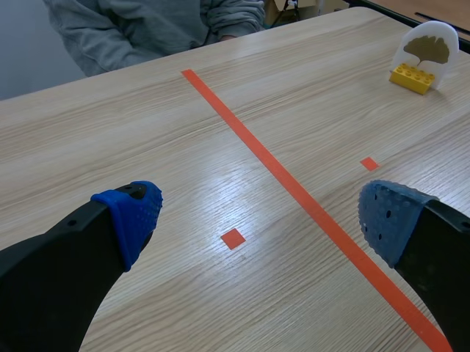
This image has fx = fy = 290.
Can the hand, opened 0.1 metres, get around the yellow brick?
(A) No
(B) Yes

B

What's the end-to-end length of the yellow brick?
(A) 0.067 metres
(B) 0.211 metres
(C) 0.119 metres

A

Work out how far the brownish ginkgo leaf is from the camera's viewpoint.
(A) 0.479 metres
(B) 1.477 metres
(C) 2.594 metres
(D) 0.841 metres

A

